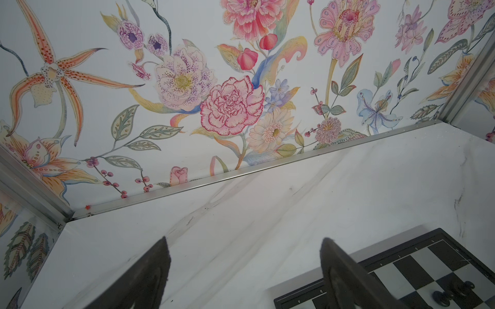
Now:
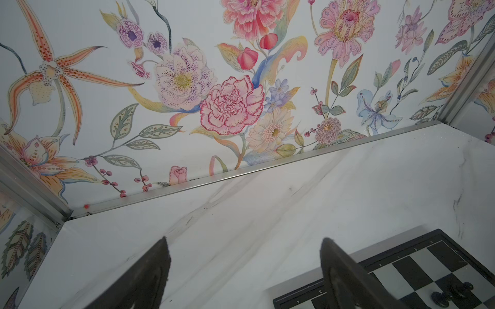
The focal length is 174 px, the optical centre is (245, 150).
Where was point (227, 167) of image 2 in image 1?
[227, 168]
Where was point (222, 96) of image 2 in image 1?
[222, 96]
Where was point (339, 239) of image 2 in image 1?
[339, 239]
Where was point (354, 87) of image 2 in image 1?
[354, 87]
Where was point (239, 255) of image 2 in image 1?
[240, 255]
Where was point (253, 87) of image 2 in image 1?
[253, 88]
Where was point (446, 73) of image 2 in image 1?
[447, 72]
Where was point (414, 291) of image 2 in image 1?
[415, 290]
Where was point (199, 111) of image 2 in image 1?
[200, 112]
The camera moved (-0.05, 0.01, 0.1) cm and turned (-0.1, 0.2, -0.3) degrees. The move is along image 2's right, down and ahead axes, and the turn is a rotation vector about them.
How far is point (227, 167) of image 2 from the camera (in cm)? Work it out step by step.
Same point in image 1: (227, 168)
Lens distortion: small
With the camera's turn undone = (227, 168) rotated by (0.1, -0.2, 0.3) degrees = (226, 168)
Parallax in x = 226 - 227 = -1 px, too small to triangulate
Estimated depth ~ 49.7 cm
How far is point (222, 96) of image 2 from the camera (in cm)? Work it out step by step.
Same point in image 1: (222, 96)
Lens distortion: small
With the camera's turn undone = (222, 96) rotated by (0.1, -0.2, 0.3) degrees = (222, 96)
Parallax in x = 222 - 222 = 0 px, too small to triangulate
Estimated depth ~ 38.9 cm
